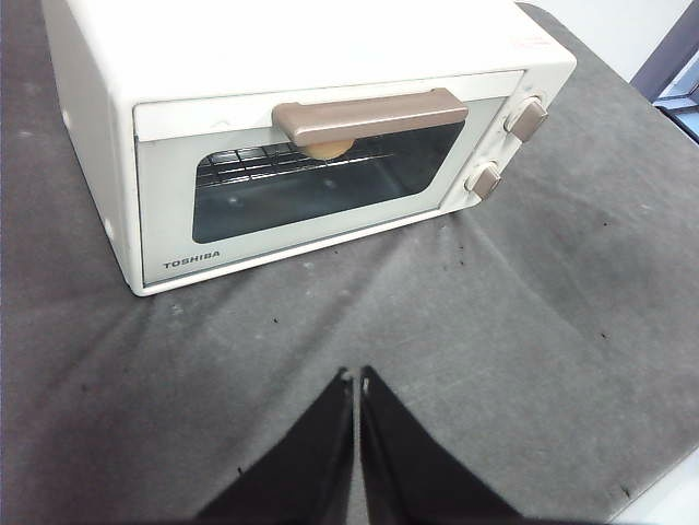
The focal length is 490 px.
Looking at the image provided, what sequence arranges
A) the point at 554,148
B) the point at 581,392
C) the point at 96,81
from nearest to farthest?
the point at 96,81 → the point at 581,392 → the point at 554,148

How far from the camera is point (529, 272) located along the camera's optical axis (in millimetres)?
550

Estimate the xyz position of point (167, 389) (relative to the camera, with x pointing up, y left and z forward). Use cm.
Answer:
(-9.1, 13.7, 35.8)

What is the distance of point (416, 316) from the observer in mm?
465

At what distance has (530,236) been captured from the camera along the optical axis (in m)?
0.588

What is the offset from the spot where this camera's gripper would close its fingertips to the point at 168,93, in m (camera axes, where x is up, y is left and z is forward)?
(0.110, 0.092, 0.111)

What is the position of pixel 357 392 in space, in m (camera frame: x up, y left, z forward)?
(-0.027, 0.000, 0.102)

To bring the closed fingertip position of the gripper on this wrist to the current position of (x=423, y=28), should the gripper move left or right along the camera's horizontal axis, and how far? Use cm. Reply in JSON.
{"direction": "right", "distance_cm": 4.7}

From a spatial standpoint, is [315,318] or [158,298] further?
[315,318]

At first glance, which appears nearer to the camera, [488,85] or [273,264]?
[488,85]

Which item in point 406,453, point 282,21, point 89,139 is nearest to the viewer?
point 406,453

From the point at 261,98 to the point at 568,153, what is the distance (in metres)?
0.585

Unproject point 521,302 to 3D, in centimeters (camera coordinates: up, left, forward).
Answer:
(-4.1, -17.1, 51.9)

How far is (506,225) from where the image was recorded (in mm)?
587

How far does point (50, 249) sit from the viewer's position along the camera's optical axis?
1.300 ft

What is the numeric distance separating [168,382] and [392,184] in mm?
256

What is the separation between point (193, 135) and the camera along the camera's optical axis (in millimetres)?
269

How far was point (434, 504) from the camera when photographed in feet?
0.220

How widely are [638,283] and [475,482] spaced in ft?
2.015

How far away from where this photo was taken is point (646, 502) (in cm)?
42.0

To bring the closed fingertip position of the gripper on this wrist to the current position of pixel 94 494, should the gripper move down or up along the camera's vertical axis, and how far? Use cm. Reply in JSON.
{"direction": "down", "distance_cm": 11.6}

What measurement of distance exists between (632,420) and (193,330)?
40.7 cm

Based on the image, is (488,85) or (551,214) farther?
(551,214)

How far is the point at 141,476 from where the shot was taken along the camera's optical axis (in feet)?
1.053

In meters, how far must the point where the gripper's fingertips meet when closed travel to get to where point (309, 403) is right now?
0.267

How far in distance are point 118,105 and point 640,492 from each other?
1.589ft

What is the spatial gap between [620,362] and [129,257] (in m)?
0.469
